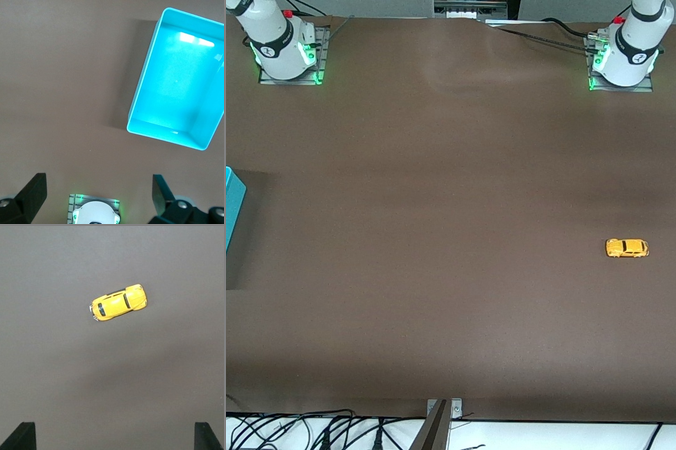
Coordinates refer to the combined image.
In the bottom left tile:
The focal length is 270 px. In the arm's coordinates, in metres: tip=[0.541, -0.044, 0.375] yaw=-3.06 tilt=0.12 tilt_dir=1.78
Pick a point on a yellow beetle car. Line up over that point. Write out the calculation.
Yellow beetle car: pixel (118, 301)
Going straight down, the gripper lands at: (124, 317)
Error right in the picture ≈ -0.010 m
Error up in the picture ≈ 0.035 m
Picture right, in the arm's axes = (cos(yaw), sin(yaw)) = (cos(-3.06), sin(-3.06)) = (-0.997, -0.082)
Picture up, in the arm's axes = (-sin(yaw), cos(yaw)) = (0.082, -0.997)
Move = error right × picture right + error up × picture up = -0.010 × (-0.997, -0.082) + 0.035 × (0.082, -0.997) = (0.013, -0.034) m
New position = tip + move = (0.541, -0.044) + (0.013, -0.034) = (0.554, -0.078) m
Length of the move = √(0.013² + (-0.034)²) = 0.036 m
Lined up before moving (within 0.02 m)? 0.036 ≥ 0.02, so no
